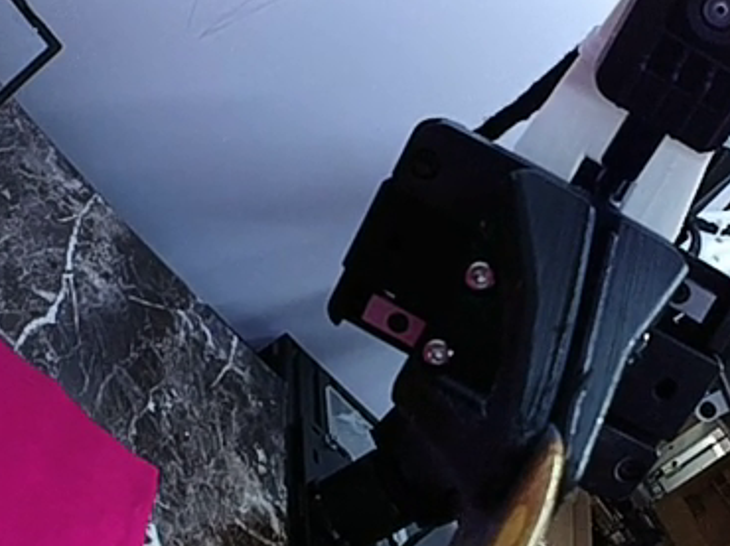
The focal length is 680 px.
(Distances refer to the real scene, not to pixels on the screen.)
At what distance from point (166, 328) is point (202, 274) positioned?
0.155 meters

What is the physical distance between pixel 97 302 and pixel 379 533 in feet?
0.822

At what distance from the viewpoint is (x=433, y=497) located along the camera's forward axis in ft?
1.393

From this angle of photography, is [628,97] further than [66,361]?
No

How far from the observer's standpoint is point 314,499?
1.566ft

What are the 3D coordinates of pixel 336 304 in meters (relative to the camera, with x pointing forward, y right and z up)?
(0.189, -0.008, -0.009)

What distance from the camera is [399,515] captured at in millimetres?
452

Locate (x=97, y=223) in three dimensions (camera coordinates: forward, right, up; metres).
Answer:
(0.474, -0.198, 0.035)

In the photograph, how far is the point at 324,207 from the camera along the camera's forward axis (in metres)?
0.613

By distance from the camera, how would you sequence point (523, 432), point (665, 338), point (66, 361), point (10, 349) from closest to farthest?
point (523, 432) < point (665, 338) < point (10, 349) < point (66, 361)

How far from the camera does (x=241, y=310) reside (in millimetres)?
653

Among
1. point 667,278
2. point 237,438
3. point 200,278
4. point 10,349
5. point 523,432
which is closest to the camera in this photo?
point 523,432

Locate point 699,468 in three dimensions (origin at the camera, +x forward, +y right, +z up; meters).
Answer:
(4.676, 2.574, -1.547)

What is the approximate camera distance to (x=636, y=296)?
127mm

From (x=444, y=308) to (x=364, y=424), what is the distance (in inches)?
21.29

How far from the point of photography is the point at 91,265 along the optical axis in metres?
0.439

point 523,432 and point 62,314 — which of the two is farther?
point 62,314

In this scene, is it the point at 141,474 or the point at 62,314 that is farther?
the point at 62,314

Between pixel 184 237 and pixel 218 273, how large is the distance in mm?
48

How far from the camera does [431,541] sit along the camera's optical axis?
563 millimetres

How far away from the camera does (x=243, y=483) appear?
440mm

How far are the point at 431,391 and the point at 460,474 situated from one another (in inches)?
1.67

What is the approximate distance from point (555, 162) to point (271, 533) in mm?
343
